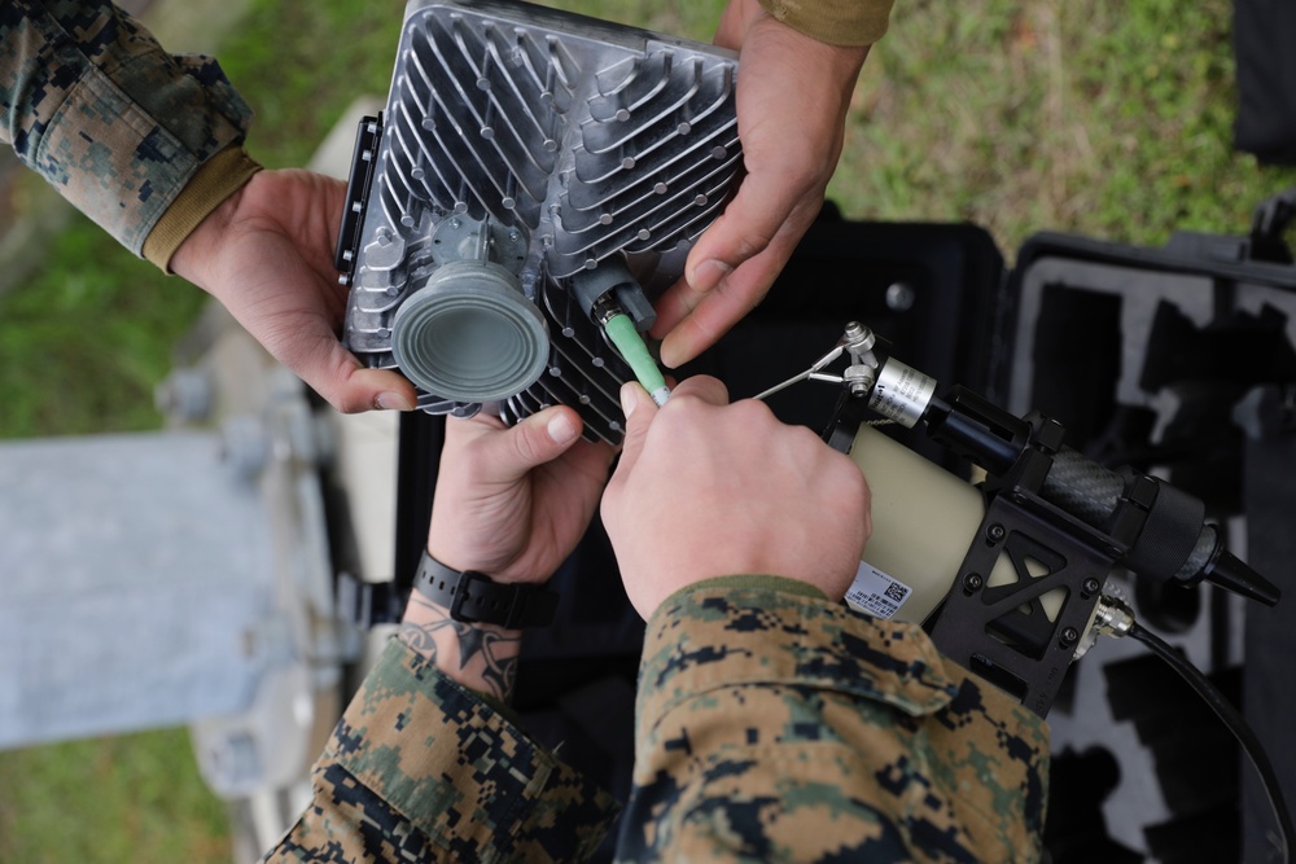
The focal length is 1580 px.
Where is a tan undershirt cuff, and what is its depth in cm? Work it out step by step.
Pixel: (198, 202)
Endpoints: (148, 258), (244, 152)
Apparent size = sqrt((244 - 148)**2 + (258 - 152)**2) = 143 px
Physical size ~ 7.4 cm
Distance from the camera = focal length * physical size / apparent size = 1580 * 7.4 / 143 = 81.8 cm
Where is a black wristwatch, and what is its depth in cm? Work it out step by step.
Pixel: (484, 596)
Endpoints: (414, 578), (552, 614)
Apparent size = sqrt((552 - 414)**2 + (614 - 578)**2) = 143 px
Physical size ~ 7.7 cm
Distance from the camera = focal length * physical size / apparent size = 1580 * 7.7 / 143 = 85.1 cm
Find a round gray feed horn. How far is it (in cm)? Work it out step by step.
Pixel: (471, 334)
Endpoints: (393, 323), (548, 346)
Apparent size = sqrt((548 - 393)**2 + (346 - 323)**2) = 157 px
Physical size ~ 6.8 cm
Distance from the camera = focal length * physical size / apparent size = 1580 * 6.8 / 157 = 68.4 cm
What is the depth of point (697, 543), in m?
0.631
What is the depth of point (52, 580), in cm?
106.3
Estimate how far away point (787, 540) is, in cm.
63.4
